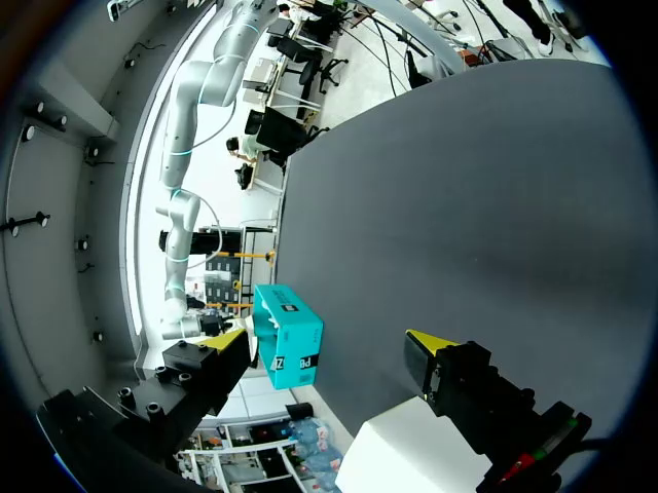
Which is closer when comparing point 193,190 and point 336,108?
point 336,108

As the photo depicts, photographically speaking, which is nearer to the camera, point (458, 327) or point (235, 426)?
point (458, 327)

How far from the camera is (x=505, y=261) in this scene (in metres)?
0.243

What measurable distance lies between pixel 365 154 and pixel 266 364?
861 millimetres

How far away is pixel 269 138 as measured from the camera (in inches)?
81.75

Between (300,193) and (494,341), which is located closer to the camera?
(494,341)

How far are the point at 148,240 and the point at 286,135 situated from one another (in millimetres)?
2623

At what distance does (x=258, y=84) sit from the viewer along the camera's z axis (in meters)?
2.331

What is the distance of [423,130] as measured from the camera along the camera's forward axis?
38.1 centimetres

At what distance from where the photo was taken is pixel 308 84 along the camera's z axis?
3105 millimetres

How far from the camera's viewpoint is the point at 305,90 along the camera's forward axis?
10.223 ft

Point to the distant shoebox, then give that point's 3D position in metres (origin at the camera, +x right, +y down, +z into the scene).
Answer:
(293, 348), at (-0.109, 0.316, 0.656)

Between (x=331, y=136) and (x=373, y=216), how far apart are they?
0.426 meters

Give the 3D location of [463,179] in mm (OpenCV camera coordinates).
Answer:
(237, -127, 309)

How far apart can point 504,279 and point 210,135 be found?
3707 millimetres

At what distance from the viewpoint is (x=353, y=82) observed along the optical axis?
1.974 metres

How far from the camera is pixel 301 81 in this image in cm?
229.0

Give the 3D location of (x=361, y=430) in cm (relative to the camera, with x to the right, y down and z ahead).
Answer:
(5.9, 30.6, 27.5)
